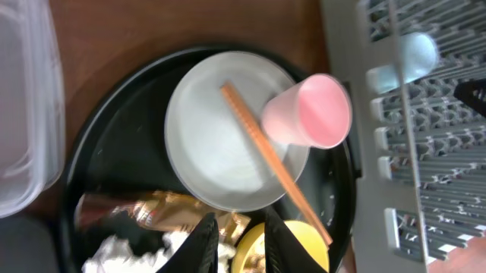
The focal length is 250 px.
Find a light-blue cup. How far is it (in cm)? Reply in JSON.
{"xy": [421, 57], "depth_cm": 31.1}
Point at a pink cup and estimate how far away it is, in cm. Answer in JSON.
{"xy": [299, 127], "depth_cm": 24.2}
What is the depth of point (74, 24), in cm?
24.3
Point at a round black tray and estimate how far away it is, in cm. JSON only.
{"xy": [118, 162], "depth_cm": 24.9}
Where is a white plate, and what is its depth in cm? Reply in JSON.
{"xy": [223, 171], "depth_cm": 29.5}
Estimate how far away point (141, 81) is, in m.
0.256
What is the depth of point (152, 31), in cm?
27.5
